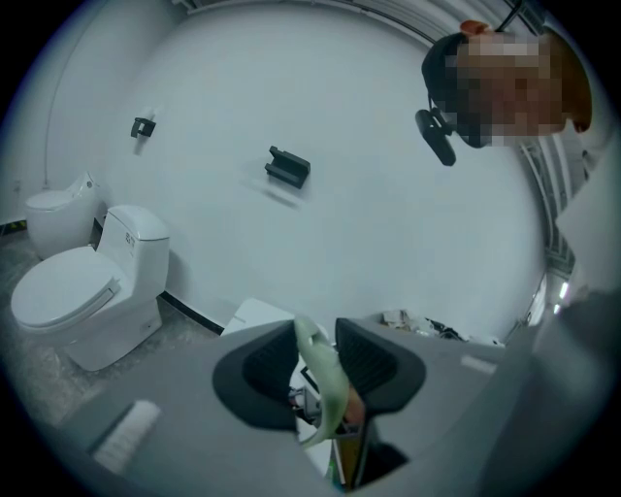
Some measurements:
- Find the depth of the spot at pixel column 426, row 248.
A. 101.2 cm B. 153.8 cm C. 66.7 cm D. 233.5 cm
- C
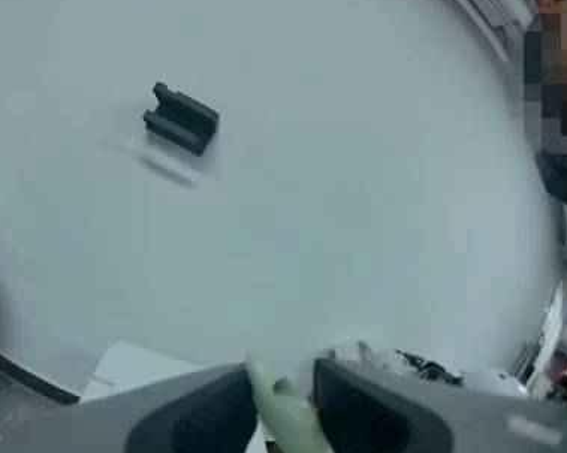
- Find the depth of the spot at pixel column 247, row 223.
A. 63.4 cm B. 122.2 cm
- A
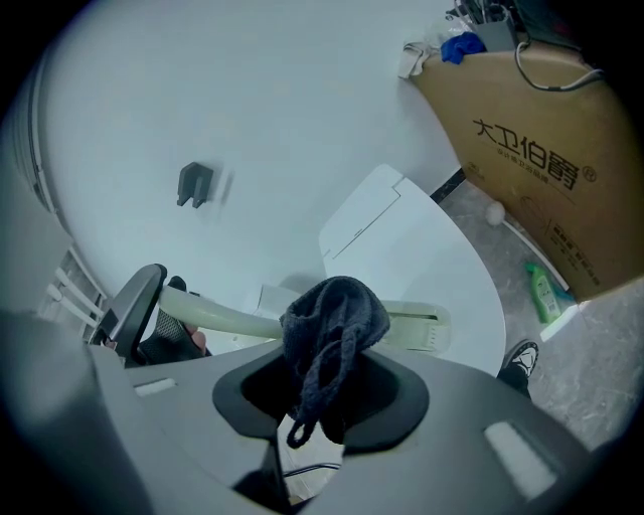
- Find the depth of the dark blue-grey cloth at pixel column 332, row 325.
A. 14.6 cm B. 8.5 cm C. 25.0 cm
- B
